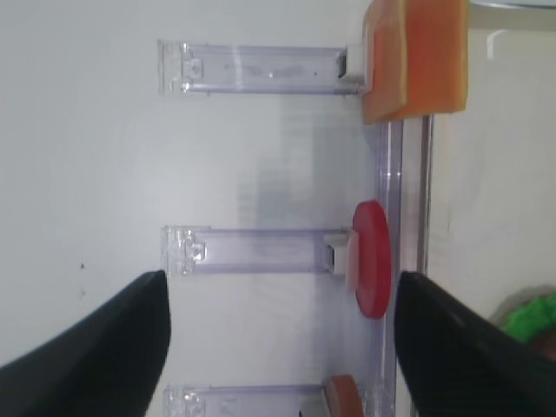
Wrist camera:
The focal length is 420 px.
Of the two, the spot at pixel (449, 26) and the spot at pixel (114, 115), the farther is the spot at pixel (114, 115).
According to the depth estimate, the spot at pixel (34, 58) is 32 cm from the camera.
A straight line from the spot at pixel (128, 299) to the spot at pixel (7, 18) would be 31 cm long.
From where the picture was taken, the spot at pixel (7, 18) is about 32 cm away.
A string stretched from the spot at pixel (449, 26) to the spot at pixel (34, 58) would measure 29 cm.
